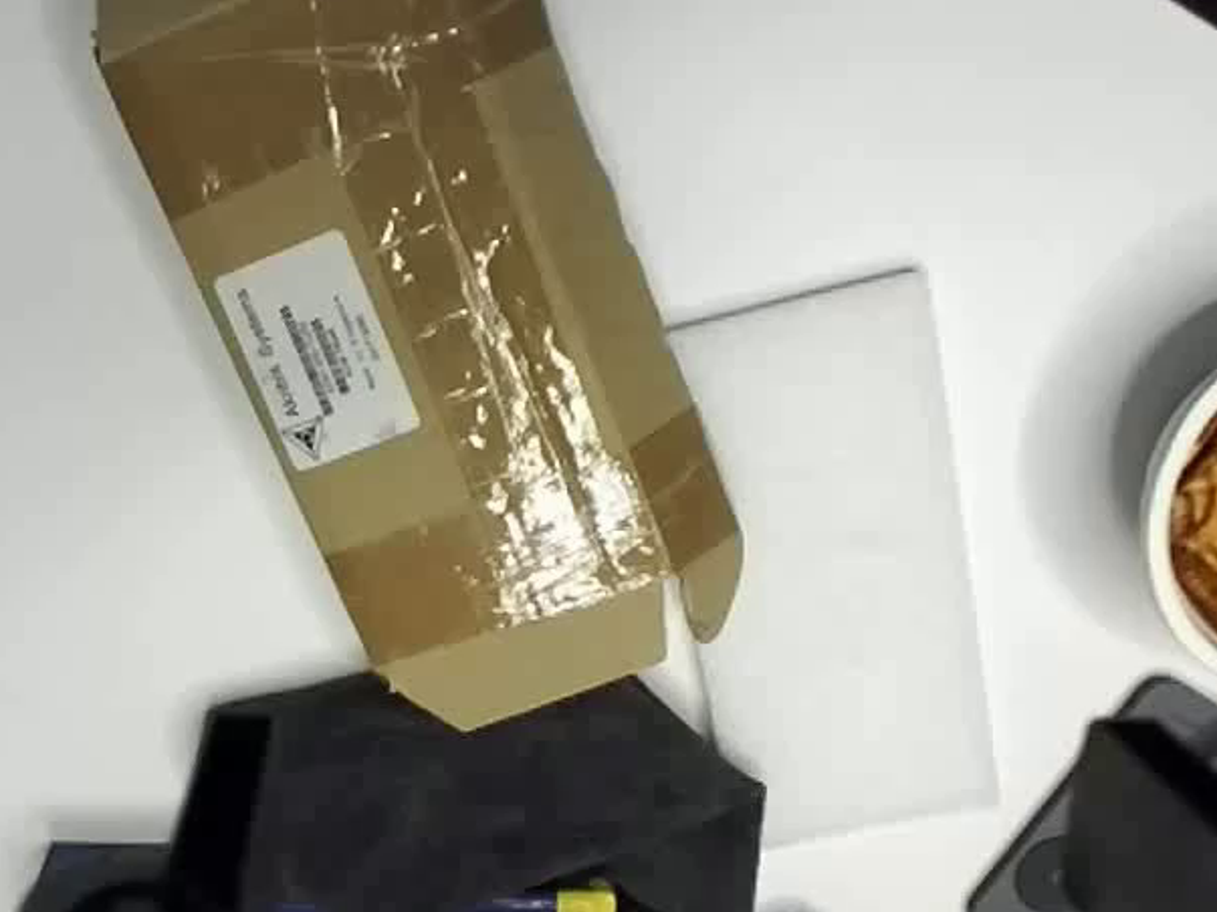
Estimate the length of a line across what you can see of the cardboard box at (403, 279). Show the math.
Real size ≈ 14.6 cm
Edge pixels: (226, 343), (613, 204)
Size in the image = √((613 − 226)² + (343 − 204)²) = 411 px
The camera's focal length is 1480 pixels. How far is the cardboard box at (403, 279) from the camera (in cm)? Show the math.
Depth = focal length × real size ÷ size in the image = 1480 × 14.6 ÷ 411 = 52.6 cm
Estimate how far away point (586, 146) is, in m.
0.520
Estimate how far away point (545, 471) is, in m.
0.538
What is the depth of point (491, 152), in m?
0.500
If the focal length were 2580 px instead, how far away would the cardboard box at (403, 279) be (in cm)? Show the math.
Depth = focal length × real size ÷ size in the image = 2580 × 14.6 ÷ 411 = 91.6 cm
